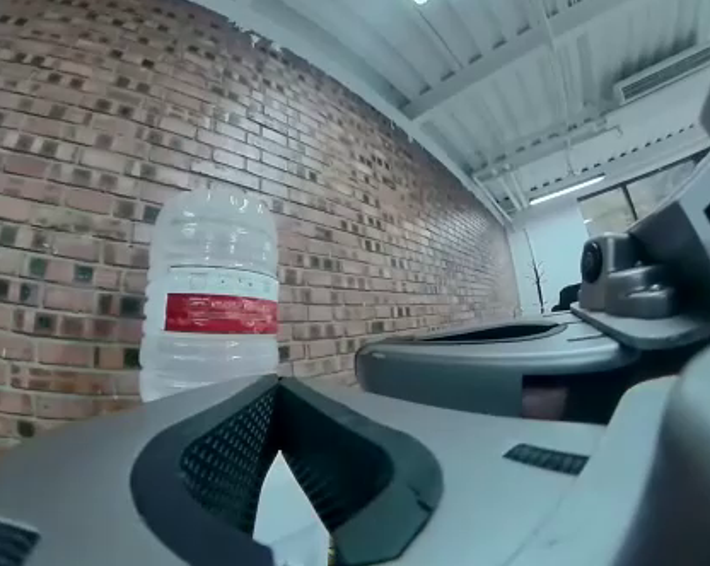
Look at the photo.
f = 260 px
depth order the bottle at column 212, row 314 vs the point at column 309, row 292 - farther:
The point at column 309, row 292
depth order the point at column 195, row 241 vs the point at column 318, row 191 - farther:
The point at column 318, row 191
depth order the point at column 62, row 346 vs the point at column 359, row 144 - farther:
The point at column 359, row 144
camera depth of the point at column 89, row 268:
0.39 m
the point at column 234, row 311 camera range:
0.35 m
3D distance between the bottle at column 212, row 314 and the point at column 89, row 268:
0.40 m
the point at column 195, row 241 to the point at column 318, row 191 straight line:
0.80 m
